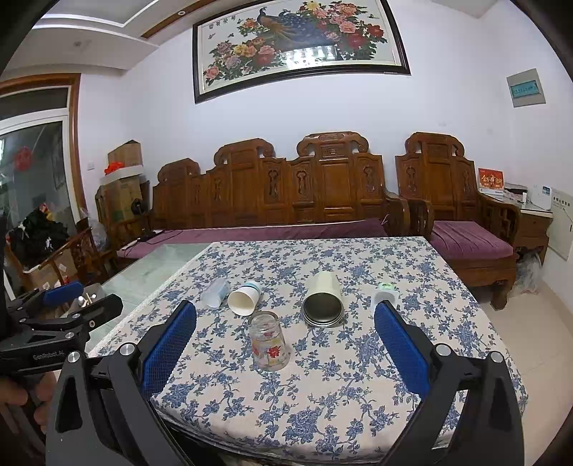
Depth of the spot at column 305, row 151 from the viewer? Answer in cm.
153.3
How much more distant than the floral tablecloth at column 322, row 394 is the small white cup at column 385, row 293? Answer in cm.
15.5
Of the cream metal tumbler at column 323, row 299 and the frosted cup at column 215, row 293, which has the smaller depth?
cream metal tumbler
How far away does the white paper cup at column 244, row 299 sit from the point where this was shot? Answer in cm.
51.7
